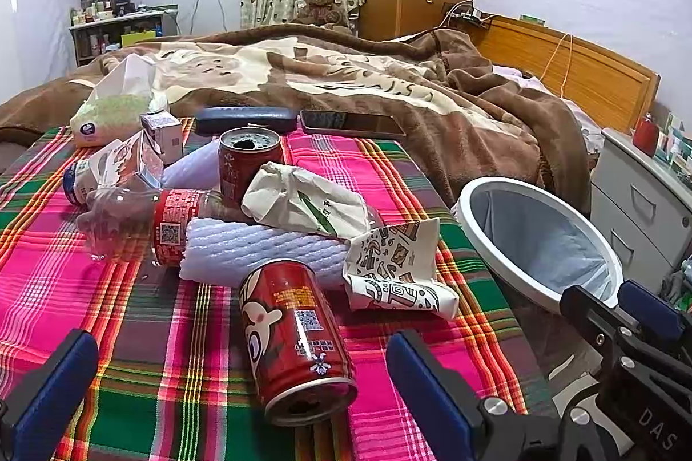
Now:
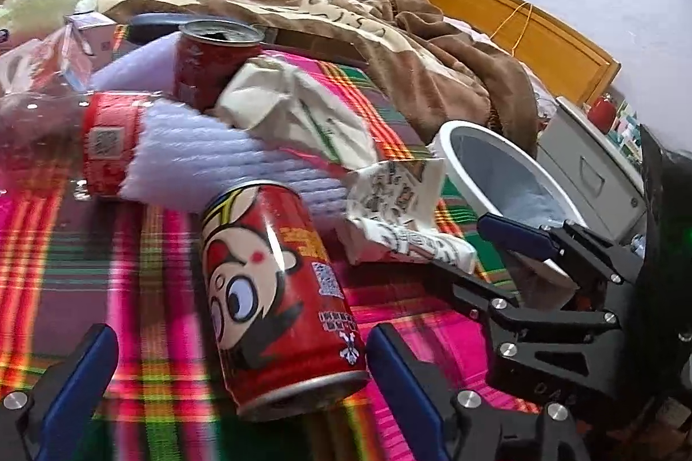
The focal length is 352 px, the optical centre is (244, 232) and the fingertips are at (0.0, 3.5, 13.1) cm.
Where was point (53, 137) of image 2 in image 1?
[136, 220]
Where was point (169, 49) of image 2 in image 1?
[216, 153]
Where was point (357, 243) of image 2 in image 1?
[350, 294]
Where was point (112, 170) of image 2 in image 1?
[175, 252]
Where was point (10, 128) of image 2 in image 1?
[104, 212]
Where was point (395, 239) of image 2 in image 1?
[378, 291]
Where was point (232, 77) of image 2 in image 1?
[251, 181]
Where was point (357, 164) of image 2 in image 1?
[351, 233]
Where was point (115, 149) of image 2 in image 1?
[176, 238]
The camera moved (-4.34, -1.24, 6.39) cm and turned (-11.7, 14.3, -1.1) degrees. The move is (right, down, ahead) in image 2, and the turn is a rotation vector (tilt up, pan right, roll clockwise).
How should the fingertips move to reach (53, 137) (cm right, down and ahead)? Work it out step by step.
Match in image 1: (136, 220)
Lens distortion: too large to triangulate
Depth by eye ≈ 14.3 cm
Right of the camera ≈ -9.0 cm
Down from the camera ≈ -4.4 cm
From the fingertips = (right, down, depth) - fingertips = (-9.0, -4.4, 14.3) - (0.0, 3.5, 13.1) = (-9.0, -7.9, 1.2) cm
Would closing now pinch that exact spot? no
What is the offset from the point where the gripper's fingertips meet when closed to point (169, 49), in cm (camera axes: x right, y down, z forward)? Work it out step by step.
Match in image 1: (216, 153)
Lens distortion: too large to triangulate
Depth by eye ≈ 20.2 cm
Right of the camera ≈ -4.9 cm
Down from the camera ≈ -11.8 cm
From the fingertips = (right, down, depth) - fingertips = (-4.9, -11.8, 20.2) - (0.0, 3.5, 13.1) = (-4.9, -15.3, 7.1) cm
Would closing now pinch that exact spot? no
